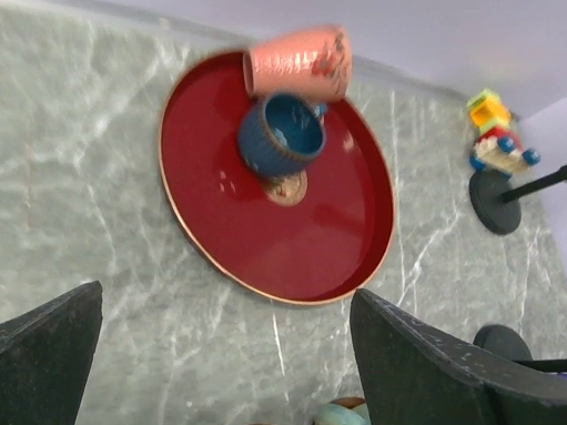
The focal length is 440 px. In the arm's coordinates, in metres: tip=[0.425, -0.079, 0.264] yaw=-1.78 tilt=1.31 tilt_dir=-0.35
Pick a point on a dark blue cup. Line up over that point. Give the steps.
Dark blue cup: at (272, 141)
Going straight down, the gripper lands at: (95, 366)
Error right in the picture: about 0.124 m
Error up in the picture: about 0.212 m
Picture right, in the arm's axes = (cos(yaw), sin(yaw)) = (cos(-1.78), sin(-1.78)) = (-0.208, -0.978)
Picture up, in the arm's axes = (-sin(yaw), cos(yaw)) = (0.978, -0.208)
Move = error right * picture right + error up * picture up = 0.124 * (-0.208, -0.978) + 0.212 * (0.978, -0.208) = (0.182, -0.165) m
New position = tip + move = (0.425, -0.079) + (0.182, -0.165) = (0.607, -0.244) m
Length of the move = sqrt(0.182^2 + (-0.165)^2) = 0.246 m
Lined up before the move (within 0.02 m)? 0.246 >= 0.02, so no
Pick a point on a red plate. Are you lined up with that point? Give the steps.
Red plate: at (306, 252)
Going straight down, the gripper lands at: (95, 366)
Error right in the picture: about 0.207 m
Error up in the picture: about 0.135 m
Picture right, in the arm's axes = (cos(yaw), sin(yaw)) = (cos(-1.78), sin(-1.78)) = (-0.208, -0.978)
Picture up, in the arm's axes = (-sin(yaw), cos(yaw)) = (0.978, -0.208)
Move = error right * picture right + error up * picture up = 0.207 * (-0.208, -0.978) + 0.135 * (0.978, -0.208) = (0.089, -0.231) m
New position = tip + move = (0.425, -0.079) + (0.089, -0.231) = (0.514, -0.310) m
Length of the move = sqrt(0.089^2 + (-0.231)^2) = 0.248 m
Lined up (within 0.02 m)? 0.248 >= 0.02, so no
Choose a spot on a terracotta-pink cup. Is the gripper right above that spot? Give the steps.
Terracotta-pink cup: at (306, 63)
Going straight down, the gripper lands at: (95, 366)
Error right in the picture: about 0.155 m
Error up in the picture: about 0.308 m
Picture right, in the arm's axes = (cos(yaw), sin(yaw)) = (cos(-1.78), sin(-1.78)) = (-0.208, -0.978)
Picture up, in the arm's axes = (-sin(yaw), cos(yaw)) = (0.978, -0.208)
Move = error right * picture right + error up * picture up = 0.155 * (-0.208, -0.978) + 0.308 * (0.978, -0.208) = (0.269, -0.216) m
New position = tip + move = (0.425, -0.079) + (0.269, -0.216) = (0.694, -0.295) m
Length of the move = sqrt(0.269^2 + (-0.216)^2) = 0.345 m
Lined up (within 0.02 m)? 0.345 >= 0.02, so no
